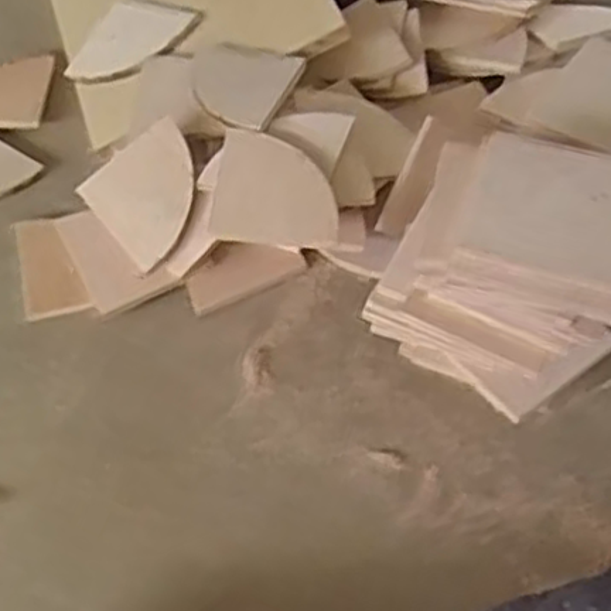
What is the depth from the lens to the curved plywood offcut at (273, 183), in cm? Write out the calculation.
Edges: (210, 208), (338, 208)
Physical span across the line of sight: about 10.1 cm
Apparent span = 338 - 210 = 128 px
Focal length: about 940 px
Distance = focal length * physical span / apparent span = 940 * 10.1 / 128 = 74.2 cm
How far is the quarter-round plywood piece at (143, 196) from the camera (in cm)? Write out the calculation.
Edges: (94, 217), (187, 142)
Physical span across the line of sight: about 9.8 cm
Apparent span = sqrt((187 - 94)^2 + (217 - 142)^2) = 119 px
Distance = focal length * physical span / apparent span = 940 * 9.8 / 119 = 77.4 cm
